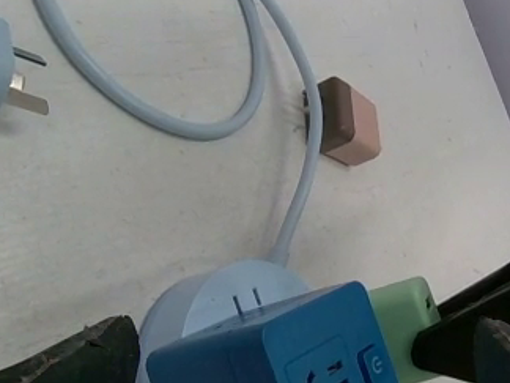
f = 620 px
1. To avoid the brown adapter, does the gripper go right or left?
Left.
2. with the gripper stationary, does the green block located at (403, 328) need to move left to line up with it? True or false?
True.
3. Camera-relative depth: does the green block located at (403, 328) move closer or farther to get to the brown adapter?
Farther.
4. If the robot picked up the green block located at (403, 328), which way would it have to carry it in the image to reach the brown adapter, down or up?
Up.
